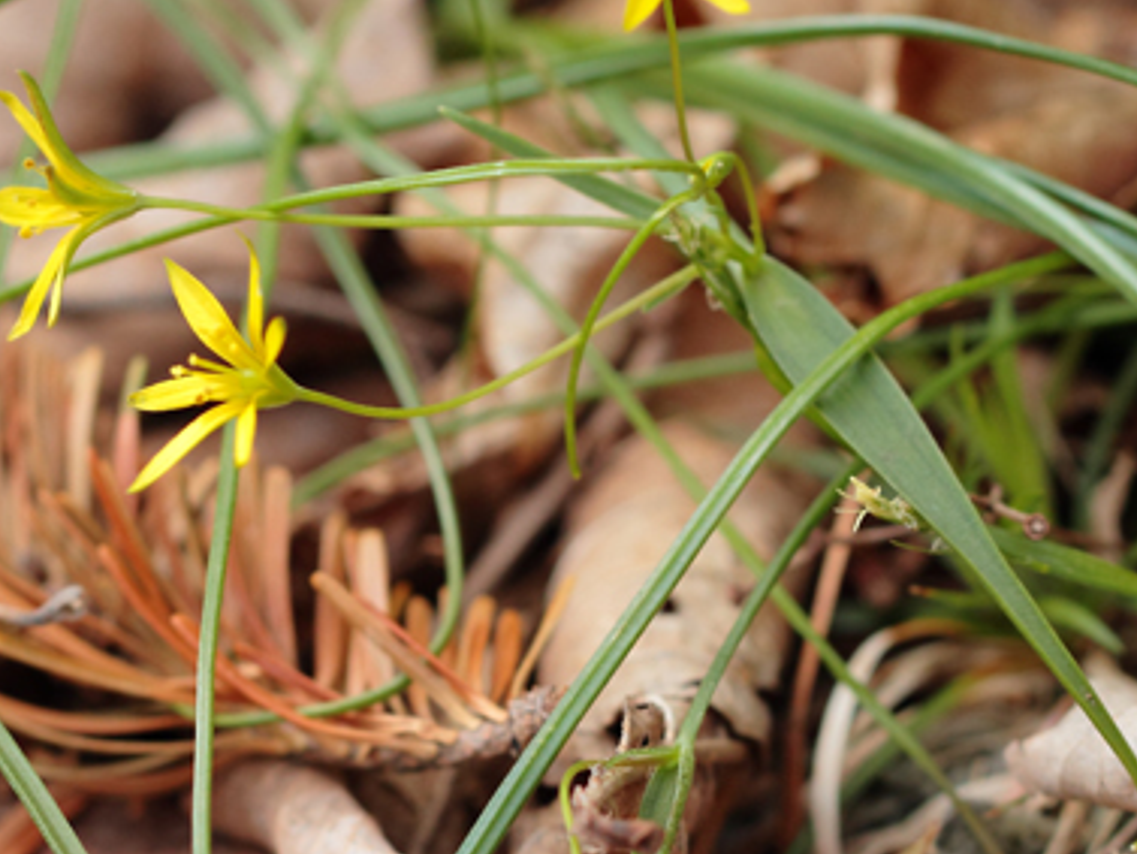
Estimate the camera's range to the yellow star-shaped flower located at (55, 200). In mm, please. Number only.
158
